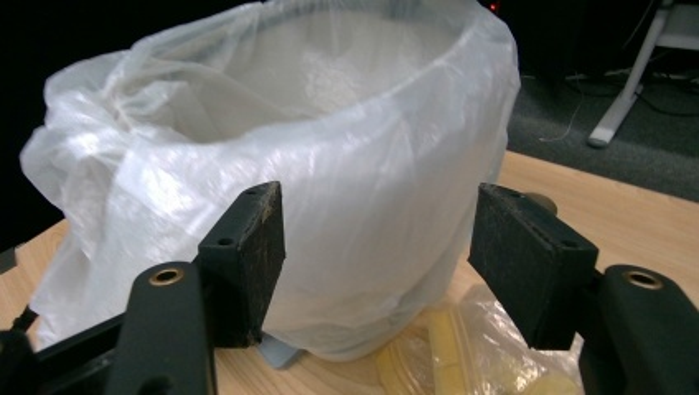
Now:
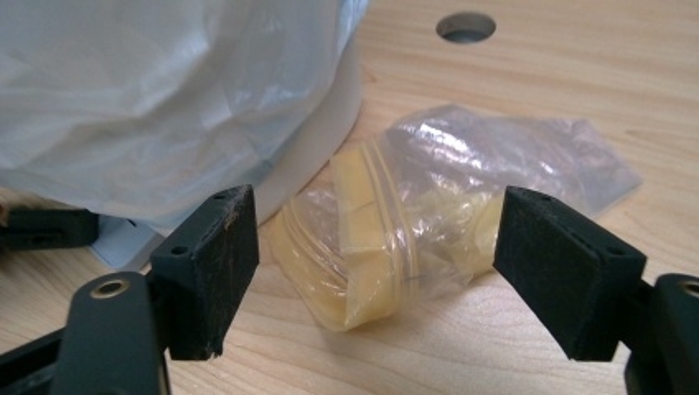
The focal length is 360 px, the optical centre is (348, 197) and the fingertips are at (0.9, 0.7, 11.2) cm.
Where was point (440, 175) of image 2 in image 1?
[504, 351]
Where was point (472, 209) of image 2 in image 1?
[525, 384]
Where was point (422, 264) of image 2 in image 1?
out of view
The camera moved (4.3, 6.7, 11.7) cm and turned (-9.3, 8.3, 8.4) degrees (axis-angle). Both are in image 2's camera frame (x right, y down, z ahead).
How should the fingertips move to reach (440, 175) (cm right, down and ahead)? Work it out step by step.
Match in image 1: (504, 351)
Lens distortion: small
Without the rotation = (504, 351) rotated by (9.3, -8.3, -8.4) degrees = (454, 262)
Disparity in y = 262 − 175 = 87 px
Pixels from centre = 262 − 197 = 65 px
Depth = (focal length × move down − pixels from centre × move ahead) ÷ disparity = (360 × 6.7 − 65 × 11.7) ÷ 87 = (2412 − 760.5) ÷ 87 = 1651.5 ÷ 87 = 19.0 cm
Right of the camera = (x − centre x) × depth ÷ focal length = (440 − 348) × 19.0 ÷ 360 = 4.9 cm
Down from the camera = (y − centre y) × depth ÷ focal length = (175 − 197) × 19.0 ÷ 360 = -1.2 cm
From the fingertips = (right, down, depth) − fingertips = (4.9, -1.2, 19.0) − (0.9, 0.7, 11.2) = (4.0, -1.9, 7.8) cm
Between the fingers? no
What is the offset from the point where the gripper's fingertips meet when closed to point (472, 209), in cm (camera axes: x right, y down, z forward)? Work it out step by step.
Match in image 1: (525, 384)
Lens distortion: small
Without the rotation = (525, 384) rotated by (9.3, -8.3, -8.4) degrees = (474, 286)
Disparity in y = 286 − 209 = 77 px
Pixels from centre = 286 − 197 = 89 px
Depth = (focal length × move down − pixels from centre × move ahead) ÷ disparity = (360 × 6.7 − 89 × 11.7) ÷ 77 = (2412 − 1041.3) ÷ 77 = 1370.7 ÷ 77 = 17.8 cm
Right of the camera = (x − centre x) × depth ÷ focal length = (472 − 348) × 17.8 ÷ 360 = 6.1 cm
Down from the camera = (y − centre y) × depth ÷ focal length = (209 − 197) × 17.8 ÷ 360 = 0.6 cm
From the fingertips = (right, down, depth) − fingertips = (6.1, 0.6, 17.8) − (0.9, 0.7, 11.2) = (5.2, -0.1, 6.6) cm
Between the fingers? no
